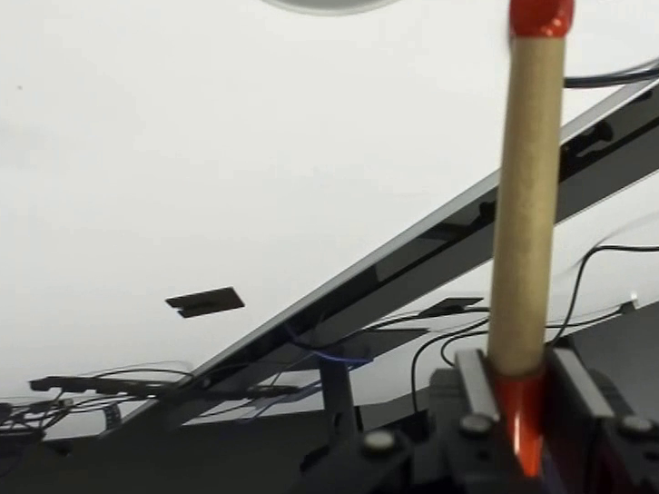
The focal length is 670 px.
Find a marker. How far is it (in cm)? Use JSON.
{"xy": [526, 218], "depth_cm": 16.0}
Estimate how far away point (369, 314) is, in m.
1.000
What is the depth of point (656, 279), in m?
1.155
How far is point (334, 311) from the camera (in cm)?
101.1
